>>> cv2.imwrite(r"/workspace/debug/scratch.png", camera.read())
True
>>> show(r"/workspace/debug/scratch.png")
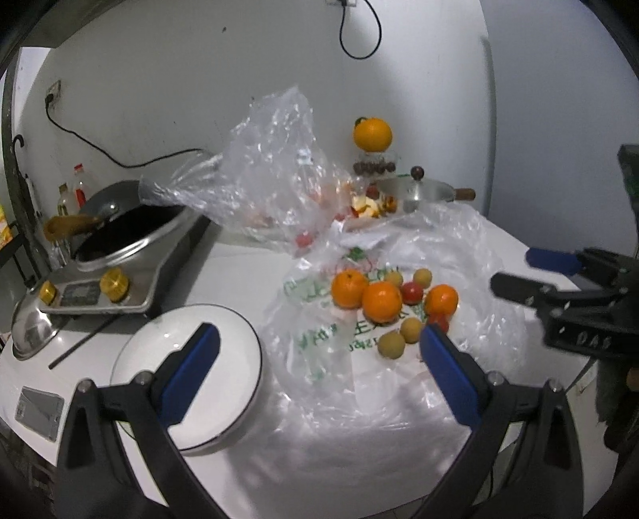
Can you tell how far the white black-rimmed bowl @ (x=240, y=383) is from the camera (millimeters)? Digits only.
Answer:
196
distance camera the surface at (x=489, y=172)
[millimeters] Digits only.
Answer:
757
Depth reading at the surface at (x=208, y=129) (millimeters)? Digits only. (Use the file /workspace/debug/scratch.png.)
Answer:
546
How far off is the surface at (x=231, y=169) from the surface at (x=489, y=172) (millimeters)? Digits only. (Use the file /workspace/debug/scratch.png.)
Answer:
940
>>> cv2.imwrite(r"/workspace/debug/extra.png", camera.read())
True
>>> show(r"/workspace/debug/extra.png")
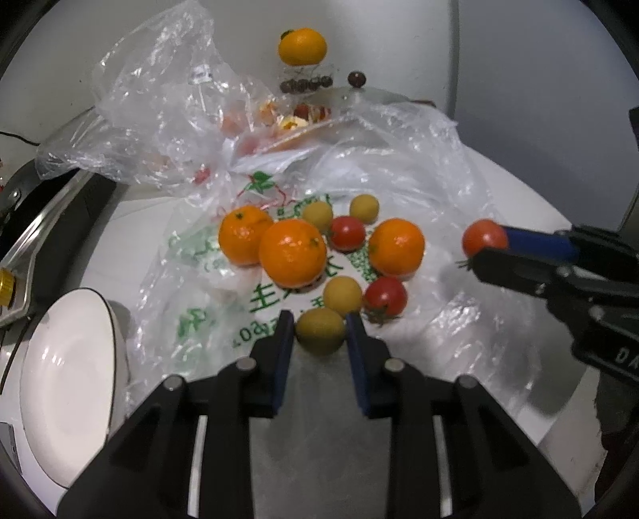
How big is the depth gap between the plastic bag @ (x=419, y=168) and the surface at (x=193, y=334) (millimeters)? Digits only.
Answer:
57
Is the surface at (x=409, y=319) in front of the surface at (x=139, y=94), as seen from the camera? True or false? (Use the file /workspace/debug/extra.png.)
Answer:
true
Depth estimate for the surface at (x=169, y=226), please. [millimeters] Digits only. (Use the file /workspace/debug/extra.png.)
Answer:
195
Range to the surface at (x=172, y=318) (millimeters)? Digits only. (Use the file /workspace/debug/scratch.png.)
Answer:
251
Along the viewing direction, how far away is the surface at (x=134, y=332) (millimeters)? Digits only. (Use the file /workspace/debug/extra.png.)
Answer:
128
